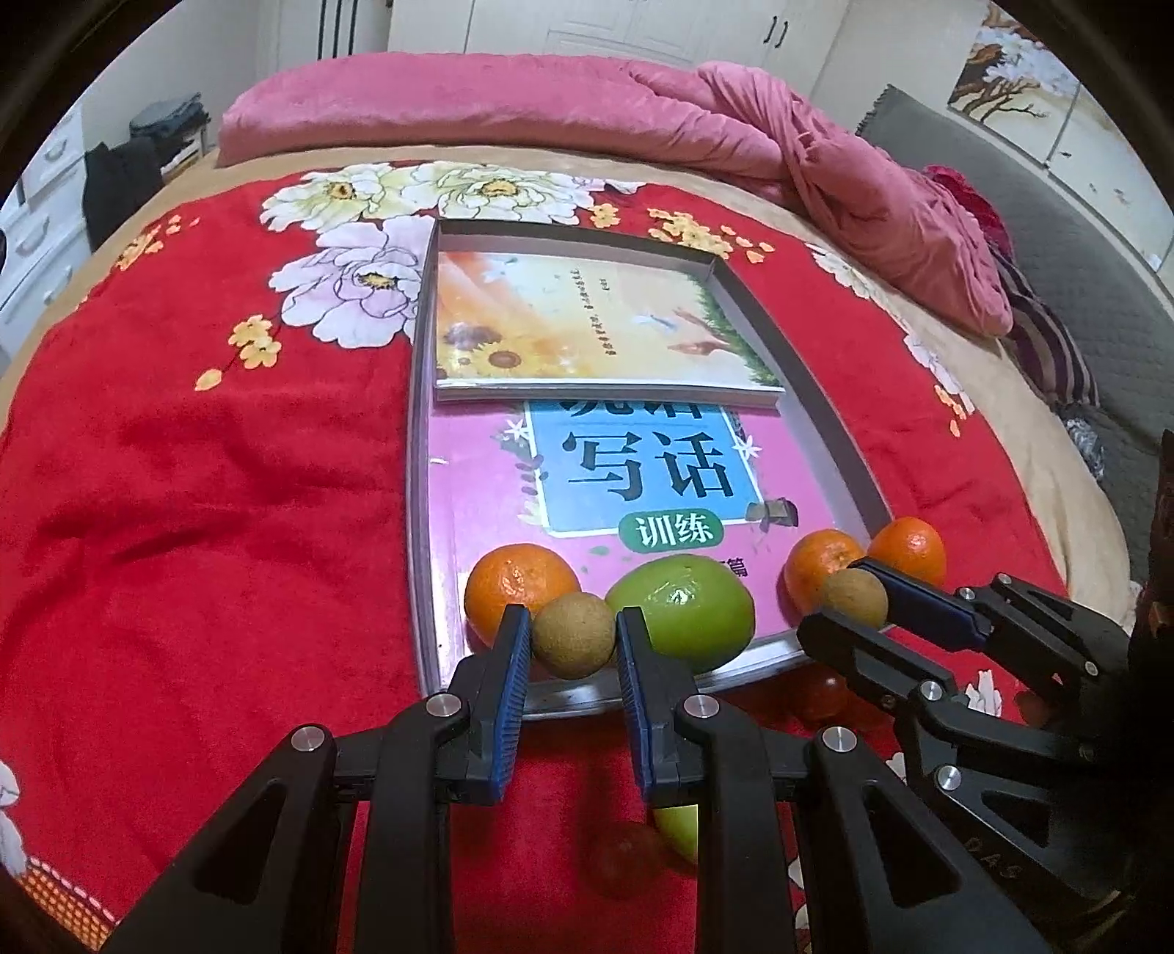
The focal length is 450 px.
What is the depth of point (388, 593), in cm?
15.8
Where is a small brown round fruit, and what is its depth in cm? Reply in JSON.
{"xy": [573, 639], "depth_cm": 11.2}
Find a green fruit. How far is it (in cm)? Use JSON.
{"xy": [679, 830], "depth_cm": 12.0}
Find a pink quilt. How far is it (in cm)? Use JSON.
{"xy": [808, 162], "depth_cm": 48.2}
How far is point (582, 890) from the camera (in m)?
0.11
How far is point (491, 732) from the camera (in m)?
0.07
